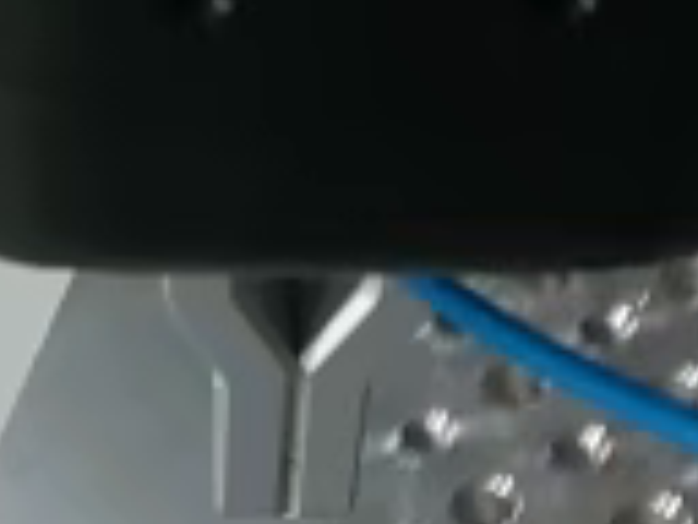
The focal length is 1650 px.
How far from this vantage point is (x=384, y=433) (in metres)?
0.22

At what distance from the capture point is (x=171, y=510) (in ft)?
0.72

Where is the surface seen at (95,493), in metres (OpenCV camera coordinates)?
(-0.035, 0.032, 0.224)

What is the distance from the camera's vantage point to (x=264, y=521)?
215 mm

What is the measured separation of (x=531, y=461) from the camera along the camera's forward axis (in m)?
0.21

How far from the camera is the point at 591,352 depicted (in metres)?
0.22

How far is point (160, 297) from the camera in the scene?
0.25 metres

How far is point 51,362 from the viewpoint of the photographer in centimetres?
24.2

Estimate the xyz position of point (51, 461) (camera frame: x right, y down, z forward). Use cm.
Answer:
(-4.2, 2.8, 23.0)

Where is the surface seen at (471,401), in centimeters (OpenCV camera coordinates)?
(1.6, 1.8, 22.1)

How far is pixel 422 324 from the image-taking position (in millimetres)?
232

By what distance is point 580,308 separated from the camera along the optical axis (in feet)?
0.75
